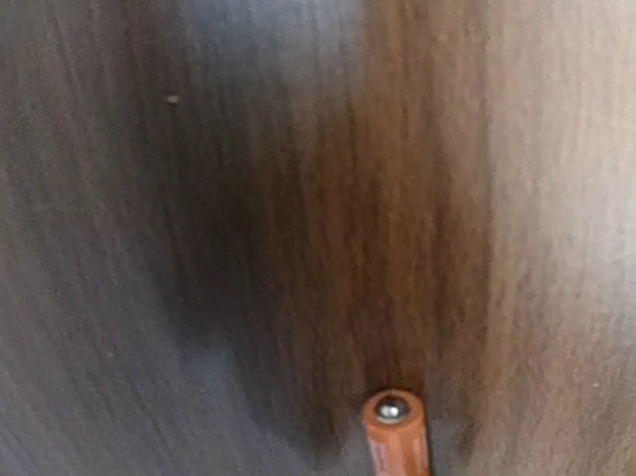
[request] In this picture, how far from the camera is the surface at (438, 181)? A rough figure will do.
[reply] 7cm
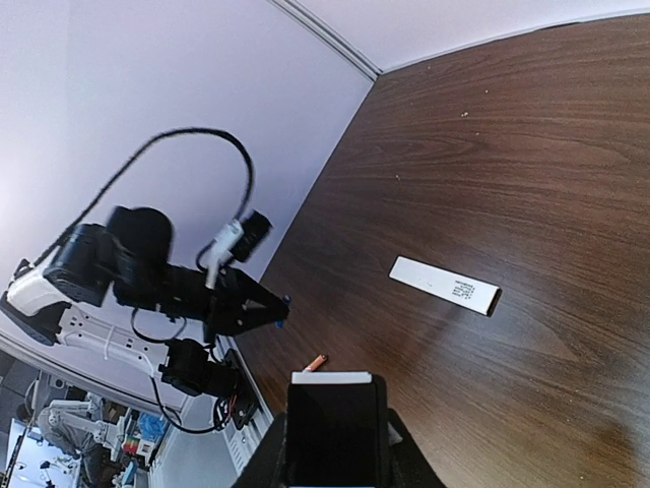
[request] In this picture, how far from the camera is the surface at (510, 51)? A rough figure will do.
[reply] 43cm
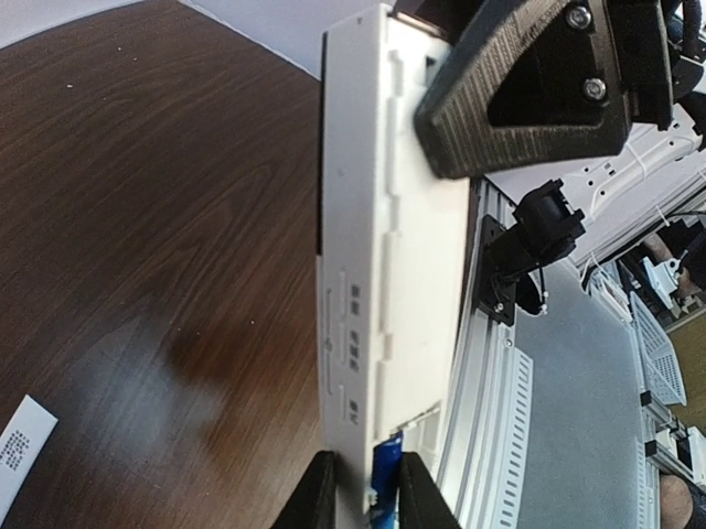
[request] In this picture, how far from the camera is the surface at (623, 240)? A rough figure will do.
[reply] 61cm
